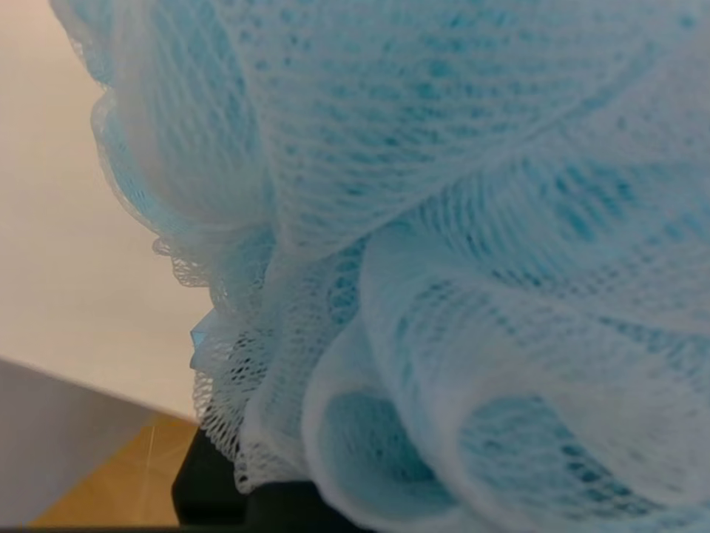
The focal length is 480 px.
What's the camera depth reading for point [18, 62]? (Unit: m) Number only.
0.270
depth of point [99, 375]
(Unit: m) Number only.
0.296
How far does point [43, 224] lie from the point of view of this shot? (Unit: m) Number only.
0.286
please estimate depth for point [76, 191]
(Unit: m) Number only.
0.280
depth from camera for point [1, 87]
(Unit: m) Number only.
0.273
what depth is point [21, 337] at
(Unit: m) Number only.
0.303
